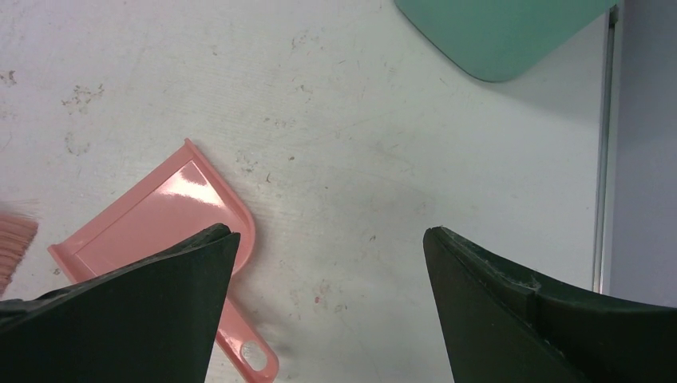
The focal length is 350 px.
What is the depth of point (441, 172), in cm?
34.1
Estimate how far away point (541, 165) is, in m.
0.353
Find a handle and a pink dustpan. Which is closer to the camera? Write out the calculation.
Handle: pixel (235, 333), depth ≈ 26.0 cm
Pink dustpan: pixel (182, 199), depth ≈ 31.0 cm
Compare the depths: 26.0 < 31.0
Closer: handle
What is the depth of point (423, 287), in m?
0.315
